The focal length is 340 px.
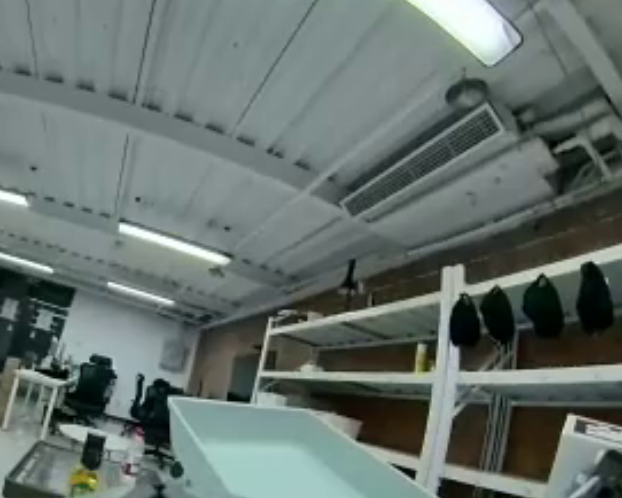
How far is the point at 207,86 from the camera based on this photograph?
2.18 meters

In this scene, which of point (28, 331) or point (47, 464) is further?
point (28, 331)

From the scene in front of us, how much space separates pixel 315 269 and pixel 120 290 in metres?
2.79

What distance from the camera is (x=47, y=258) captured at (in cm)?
394.6

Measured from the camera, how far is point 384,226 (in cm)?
288.0

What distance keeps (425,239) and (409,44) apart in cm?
149.0

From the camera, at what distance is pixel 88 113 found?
2.01 m

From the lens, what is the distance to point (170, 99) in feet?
7.39

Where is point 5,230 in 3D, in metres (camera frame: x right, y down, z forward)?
(-4.241, -0.489, 3.725)

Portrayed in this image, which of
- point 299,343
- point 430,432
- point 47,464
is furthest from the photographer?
point 299,343

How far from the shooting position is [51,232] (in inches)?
152.32

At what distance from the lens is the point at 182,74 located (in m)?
2.07

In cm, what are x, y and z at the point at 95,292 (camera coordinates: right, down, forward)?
(-304.2, 55.6, 432.0)

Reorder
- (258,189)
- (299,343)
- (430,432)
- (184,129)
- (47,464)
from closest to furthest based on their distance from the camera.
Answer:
(47,464) → (430,432) → (184,129) → (258,189) → (299,343)

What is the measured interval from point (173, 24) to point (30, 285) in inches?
164.66

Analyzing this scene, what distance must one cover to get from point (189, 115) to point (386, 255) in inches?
78.86

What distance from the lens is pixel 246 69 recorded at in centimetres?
208.4

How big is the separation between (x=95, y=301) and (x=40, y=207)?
1.66 meters

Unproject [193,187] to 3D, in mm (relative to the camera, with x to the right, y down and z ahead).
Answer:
(-1045, -610, 3180)

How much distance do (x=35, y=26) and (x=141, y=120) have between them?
36.73 inches

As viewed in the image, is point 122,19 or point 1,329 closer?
point 122,19

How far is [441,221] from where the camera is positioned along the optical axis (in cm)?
272.1

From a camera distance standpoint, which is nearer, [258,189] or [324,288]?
[258,189]
